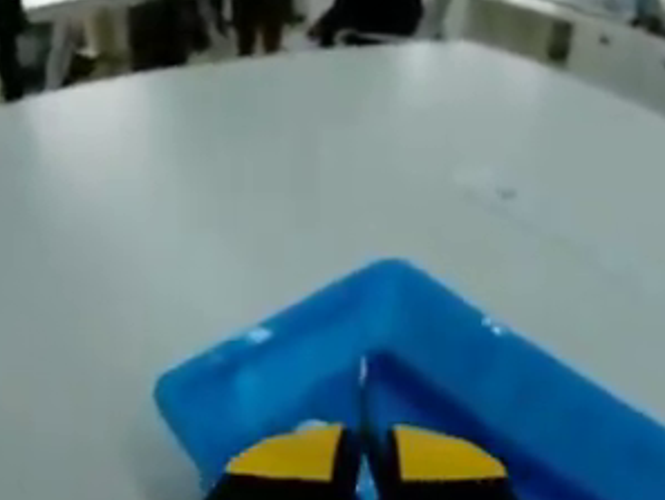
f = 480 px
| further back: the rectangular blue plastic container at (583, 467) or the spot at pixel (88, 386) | The spot at pixel (88, 386) |
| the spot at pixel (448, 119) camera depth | 21 inches |
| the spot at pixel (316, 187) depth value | 15 inches |
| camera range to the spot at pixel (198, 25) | 78 inches |
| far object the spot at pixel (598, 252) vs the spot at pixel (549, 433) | The spot at pixel (598, 252) |
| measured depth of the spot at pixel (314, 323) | 8 inches |
